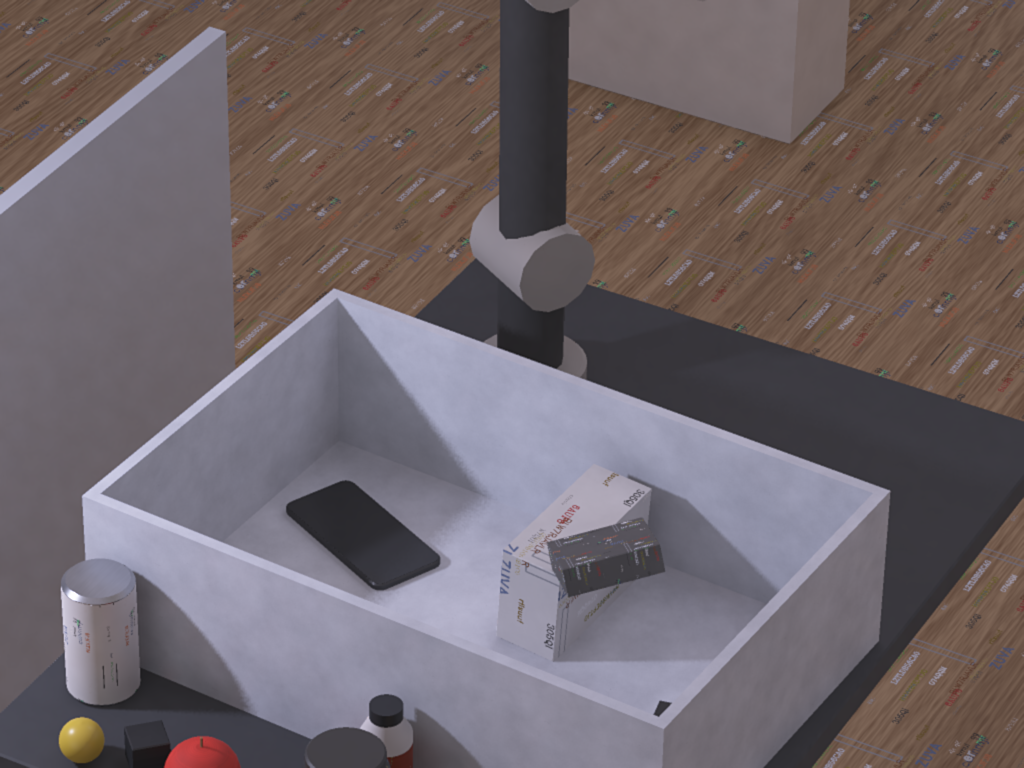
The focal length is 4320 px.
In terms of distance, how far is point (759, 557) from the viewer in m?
3.98

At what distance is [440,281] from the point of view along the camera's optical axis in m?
5.62

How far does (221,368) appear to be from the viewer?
475.1 centimetres

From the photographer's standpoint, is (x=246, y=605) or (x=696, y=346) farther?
(x=696, y=346)

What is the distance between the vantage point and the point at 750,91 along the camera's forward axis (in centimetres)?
589.8

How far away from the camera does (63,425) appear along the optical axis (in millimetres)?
4474

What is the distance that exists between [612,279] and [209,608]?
1880mm

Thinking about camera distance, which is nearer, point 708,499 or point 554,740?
point 554,740

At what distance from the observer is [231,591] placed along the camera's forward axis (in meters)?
3.80

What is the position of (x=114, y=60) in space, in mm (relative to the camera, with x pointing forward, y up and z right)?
(6078, 455, -559)

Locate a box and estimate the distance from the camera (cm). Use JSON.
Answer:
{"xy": [605, 557], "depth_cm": 380.6}

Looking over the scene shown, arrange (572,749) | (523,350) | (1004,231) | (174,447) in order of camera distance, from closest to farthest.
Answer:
(572,749), (174,447), (523,350), (1004,231)

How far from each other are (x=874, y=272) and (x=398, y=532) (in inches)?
67.27

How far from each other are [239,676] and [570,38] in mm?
2303

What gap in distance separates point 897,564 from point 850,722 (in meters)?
0.86

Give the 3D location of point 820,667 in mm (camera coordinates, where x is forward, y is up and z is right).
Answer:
(3858, -253, 275)

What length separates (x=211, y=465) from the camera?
4007 millimetres

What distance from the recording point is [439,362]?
13.392ft
